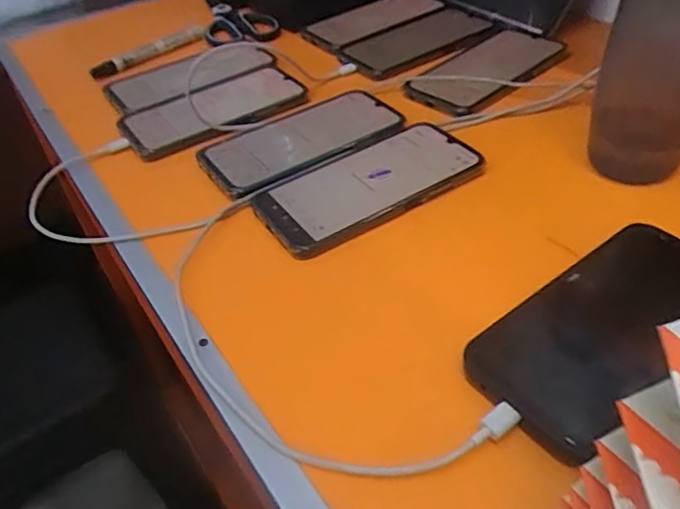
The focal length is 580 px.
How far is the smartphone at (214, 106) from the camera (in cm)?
54.7
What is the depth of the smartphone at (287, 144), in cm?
49.6
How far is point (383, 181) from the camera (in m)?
0.434
